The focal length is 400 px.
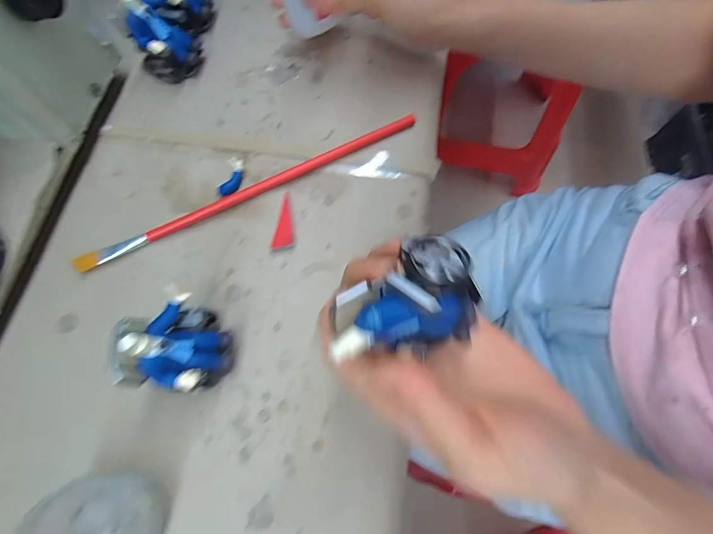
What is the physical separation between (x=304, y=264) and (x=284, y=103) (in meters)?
0.138

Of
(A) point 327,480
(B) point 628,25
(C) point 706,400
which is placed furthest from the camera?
(B) point 628,25

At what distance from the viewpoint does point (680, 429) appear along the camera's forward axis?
0.270 m

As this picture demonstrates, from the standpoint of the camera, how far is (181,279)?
275mm

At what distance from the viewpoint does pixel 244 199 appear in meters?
0.286

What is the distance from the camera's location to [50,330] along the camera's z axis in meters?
0.261

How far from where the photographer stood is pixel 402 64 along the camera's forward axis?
0.329 meters

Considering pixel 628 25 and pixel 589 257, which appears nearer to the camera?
pixel 628 25

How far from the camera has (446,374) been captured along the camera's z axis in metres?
0.190

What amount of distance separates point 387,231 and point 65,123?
23.6 cm

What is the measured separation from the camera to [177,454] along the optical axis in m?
0.239

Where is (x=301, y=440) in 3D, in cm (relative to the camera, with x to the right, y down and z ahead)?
(-3.3, 10.3, 23.7)

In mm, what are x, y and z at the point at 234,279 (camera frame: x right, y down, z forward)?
(-83, 8, 271)

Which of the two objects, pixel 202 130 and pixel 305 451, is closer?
pixel 305 451

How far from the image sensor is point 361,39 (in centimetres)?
33.5

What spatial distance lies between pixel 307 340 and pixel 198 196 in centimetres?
13.3

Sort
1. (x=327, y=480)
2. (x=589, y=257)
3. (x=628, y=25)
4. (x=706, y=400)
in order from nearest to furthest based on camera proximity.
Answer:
(x=327, y=480)
(x=706, y=400)
(x=628, y=25)
(x=589, y=257)

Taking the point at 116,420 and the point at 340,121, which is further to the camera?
the point at 340,121

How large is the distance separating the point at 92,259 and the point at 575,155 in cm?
122.4

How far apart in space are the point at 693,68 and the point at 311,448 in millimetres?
384

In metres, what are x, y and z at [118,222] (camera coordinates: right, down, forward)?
(-0.170, -0.032, 0.285)

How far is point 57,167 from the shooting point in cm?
27.7

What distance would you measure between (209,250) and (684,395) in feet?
1.082
